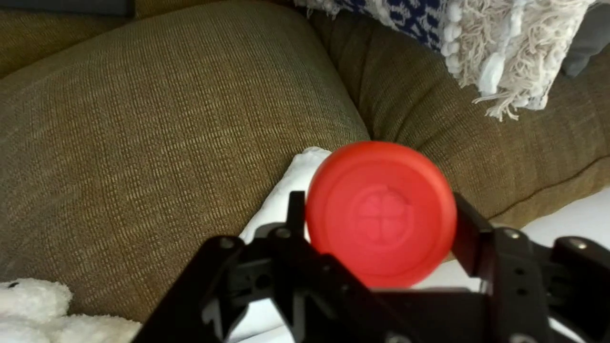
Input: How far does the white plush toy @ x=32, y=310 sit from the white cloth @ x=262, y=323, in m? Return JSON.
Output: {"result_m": 0.216}
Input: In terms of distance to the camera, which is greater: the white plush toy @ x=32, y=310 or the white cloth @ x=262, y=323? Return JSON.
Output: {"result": "white cloth"}
